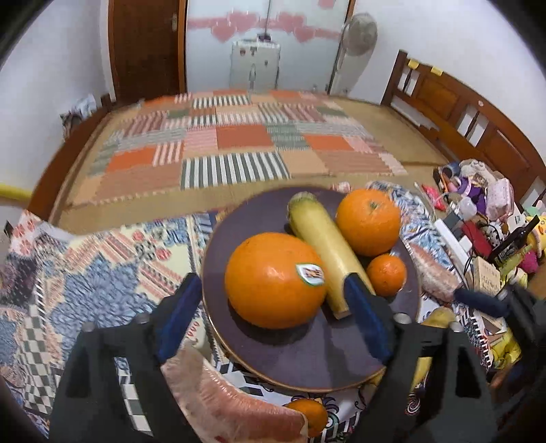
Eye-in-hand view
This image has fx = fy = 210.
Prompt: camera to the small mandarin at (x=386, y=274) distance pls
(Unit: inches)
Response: About 5.8 inches

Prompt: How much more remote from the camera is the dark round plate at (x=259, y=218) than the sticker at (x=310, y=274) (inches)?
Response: About 3.2 inches

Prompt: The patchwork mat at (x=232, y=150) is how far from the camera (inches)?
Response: About 23.9 inches

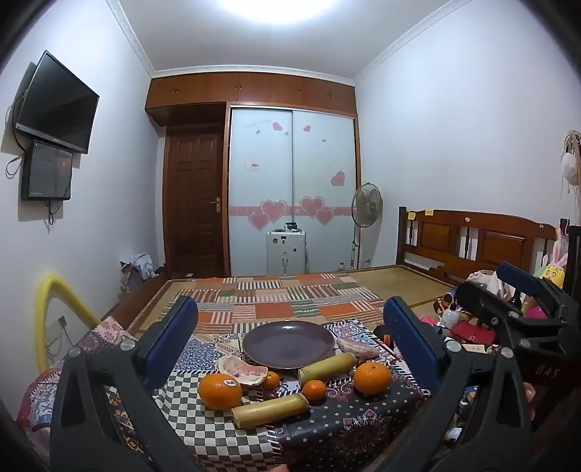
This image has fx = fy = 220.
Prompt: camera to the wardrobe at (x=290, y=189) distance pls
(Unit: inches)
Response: About 93.9 inches

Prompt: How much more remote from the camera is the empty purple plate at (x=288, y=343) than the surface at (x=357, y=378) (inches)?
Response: About 6.2 inches

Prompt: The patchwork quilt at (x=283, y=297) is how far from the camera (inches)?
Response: About 47.3 inches

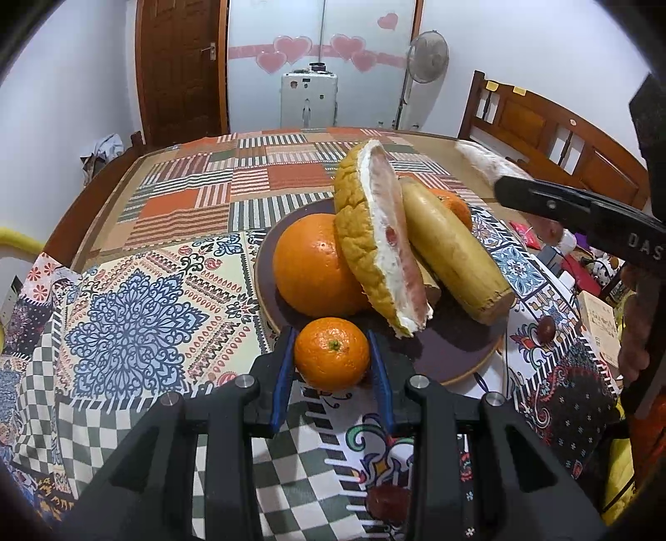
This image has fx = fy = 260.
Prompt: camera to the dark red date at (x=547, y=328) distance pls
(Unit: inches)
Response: About 6.3 inches

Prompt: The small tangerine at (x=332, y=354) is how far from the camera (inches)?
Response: About 3.8 inches

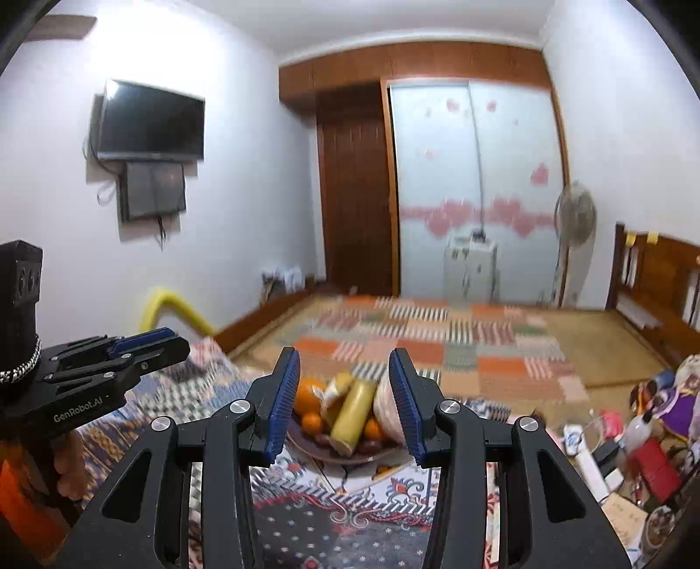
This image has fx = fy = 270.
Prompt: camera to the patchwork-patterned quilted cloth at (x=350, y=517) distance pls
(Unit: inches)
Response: About 8.7 inches

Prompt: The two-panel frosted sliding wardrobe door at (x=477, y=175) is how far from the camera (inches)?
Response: About 71.4 inches

